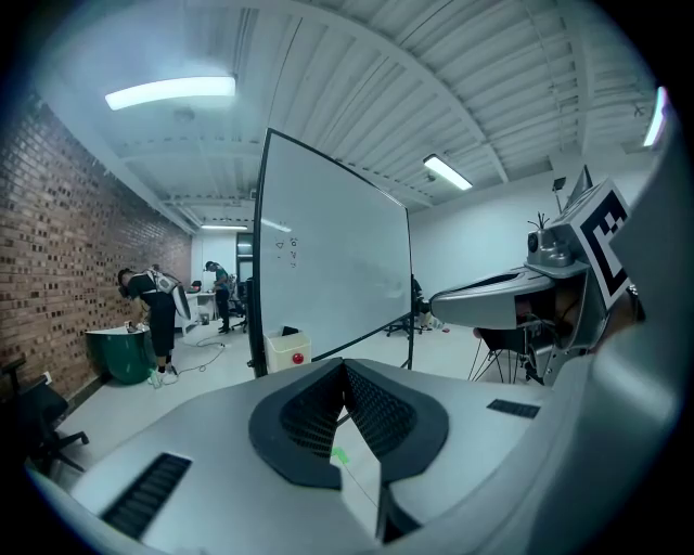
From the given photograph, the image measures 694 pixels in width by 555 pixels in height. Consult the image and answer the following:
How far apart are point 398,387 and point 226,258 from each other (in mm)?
5467

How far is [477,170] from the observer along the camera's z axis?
2213 mm

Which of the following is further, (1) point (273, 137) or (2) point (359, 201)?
(2) point (359, 201)

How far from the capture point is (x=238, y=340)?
254.7cm

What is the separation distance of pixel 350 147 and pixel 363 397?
2.88 metres

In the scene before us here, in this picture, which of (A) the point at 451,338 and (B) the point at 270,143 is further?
(A) the point at 451,338

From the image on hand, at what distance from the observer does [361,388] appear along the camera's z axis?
0.08 meters

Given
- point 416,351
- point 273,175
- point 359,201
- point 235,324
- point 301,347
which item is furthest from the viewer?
point 235,324

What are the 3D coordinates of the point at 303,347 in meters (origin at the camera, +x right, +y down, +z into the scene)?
(-0.121, 0.206, 0.440)

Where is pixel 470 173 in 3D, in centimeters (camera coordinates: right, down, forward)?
(238.5, -195.2, 236.5)

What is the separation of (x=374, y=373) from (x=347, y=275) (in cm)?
66.3

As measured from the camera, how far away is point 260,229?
0.46m

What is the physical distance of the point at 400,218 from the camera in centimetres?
122.2

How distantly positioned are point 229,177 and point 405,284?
3275 mm

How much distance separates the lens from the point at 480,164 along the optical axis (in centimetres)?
202.1

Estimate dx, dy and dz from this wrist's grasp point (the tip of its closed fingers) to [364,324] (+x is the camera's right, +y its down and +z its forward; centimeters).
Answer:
(9.5, 20.1, 71.7)

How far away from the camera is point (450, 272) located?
11.067ft

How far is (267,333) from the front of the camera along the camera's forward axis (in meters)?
0.46

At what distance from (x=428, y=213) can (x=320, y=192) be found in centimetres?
409.4

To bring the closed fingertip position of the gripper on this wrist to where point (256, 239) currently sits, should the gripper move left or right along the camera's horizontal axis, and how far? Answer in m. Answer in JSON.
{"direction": "left", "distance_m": 0.276}

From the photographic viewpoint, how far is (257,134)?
1.57m

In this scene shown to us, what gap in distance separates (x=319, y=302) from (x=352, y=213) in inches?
18.71

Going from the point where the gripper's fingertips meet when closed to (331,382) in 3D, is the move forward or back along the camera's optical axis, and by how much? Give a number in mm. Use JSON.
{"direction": "back", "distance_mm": 22}

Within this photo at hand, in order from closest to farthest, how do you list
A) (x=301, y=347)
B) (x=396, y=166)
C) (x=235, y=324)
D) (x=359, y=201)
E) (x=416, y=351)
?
(x=301, y=347)
(x=359, y=201)
(x=416, y=351)
(x=396, y=166)
(x=235, y=324)

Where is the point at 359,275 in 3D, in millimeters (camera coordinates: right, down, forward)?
(71, 0, 806)

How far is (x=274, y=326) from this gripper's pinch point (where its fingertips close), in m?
0.45
